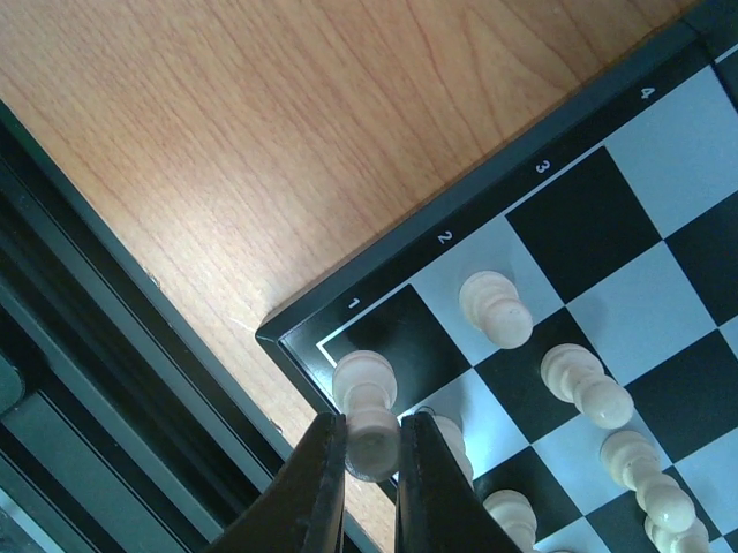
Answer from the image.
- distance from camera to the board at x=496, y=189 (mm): 121
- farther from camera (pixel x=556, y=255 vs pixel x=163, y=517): pixel x=163, y=517
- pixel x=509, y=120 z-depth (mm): 133
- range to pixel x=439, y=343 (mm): 131
